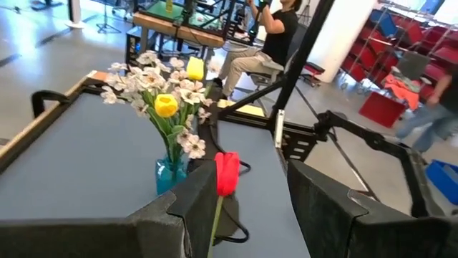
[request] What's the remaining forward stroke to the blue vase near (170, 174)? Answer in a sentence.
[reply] Projected onto the approach axis, the distance from the fingertips to the blue vase near (170, 174) comes to 0.353 meters.
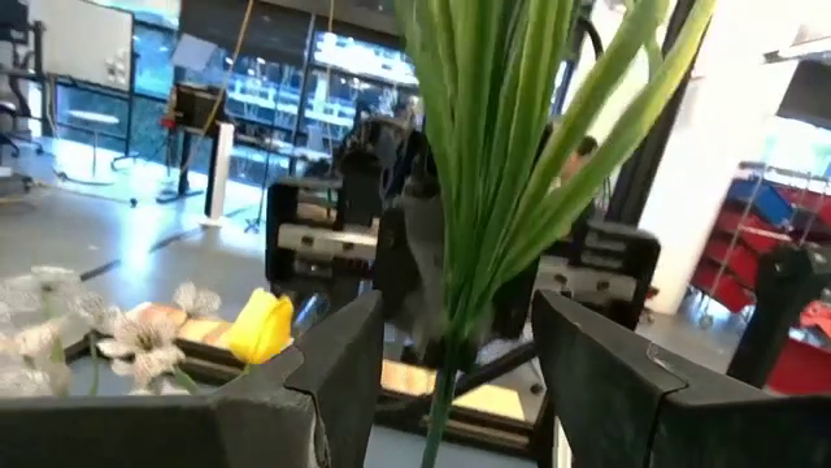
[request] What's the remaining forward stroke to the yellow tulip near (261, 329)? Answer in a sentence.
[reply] Projected onto the approach axis, the distance from the fingertips to the yellow tulip near (261, 329) comes to 0.125 meters.
